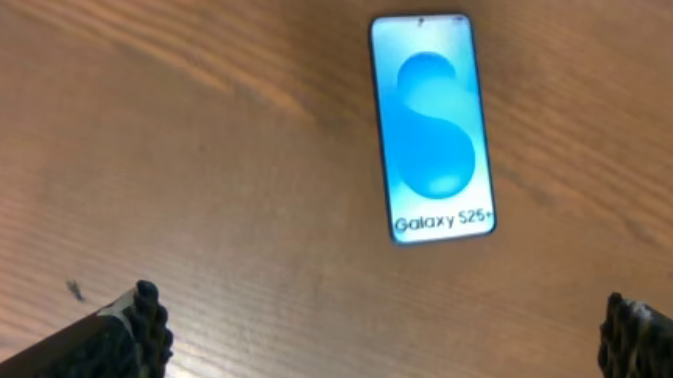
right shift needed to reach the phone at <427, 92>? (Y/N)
Y
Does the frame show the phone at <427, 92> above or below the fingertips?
In the frame, the phone at <427, 92> is above the fingertips.
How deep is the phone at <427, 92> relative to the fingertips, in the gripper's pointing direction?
I'd say 261 millimetres.
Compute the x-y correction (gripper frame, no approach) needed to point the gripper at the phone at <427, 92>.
It's 27 millimetres to the right and 47 millimetres down in the gripper's frame.
